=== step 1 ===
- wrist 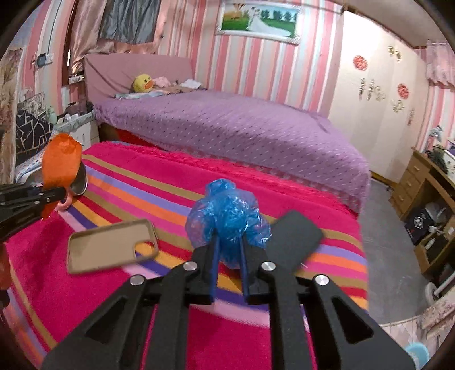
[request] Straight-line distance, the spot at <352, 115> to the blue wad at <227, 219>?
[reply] Straight line: 236.1cm.
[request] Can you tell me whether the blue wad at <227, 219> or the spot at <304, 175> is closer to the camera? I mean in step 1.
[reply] It's the blue wad at <227, 219>.
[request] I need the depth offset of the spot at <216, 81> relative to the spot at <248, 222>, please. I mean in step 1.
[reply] Close to 245.3cm.
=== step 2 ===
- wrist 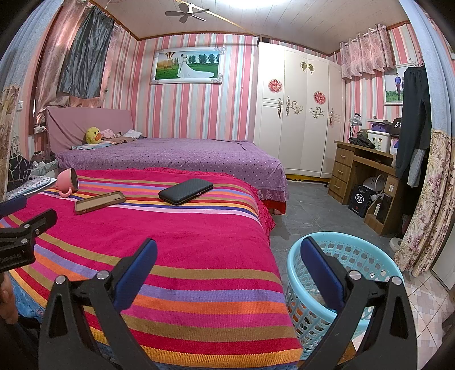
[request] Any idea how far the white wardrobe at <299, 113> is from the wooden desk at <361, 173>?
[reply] roughly 128.4cm
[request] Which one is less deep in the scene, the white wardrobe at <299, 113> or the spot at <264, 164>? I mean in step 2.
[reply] The spot at <264, 164> is the nearer one.
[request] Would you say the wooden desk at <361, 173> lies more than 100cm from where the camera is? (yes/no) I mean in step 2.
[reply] yes
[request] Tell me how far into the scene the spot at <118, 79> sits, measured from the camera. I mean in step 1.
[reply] 129.7cm or so.
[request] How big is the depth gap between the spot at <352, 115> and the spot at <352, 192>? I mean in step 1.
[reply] Around 86.9cm deeper.
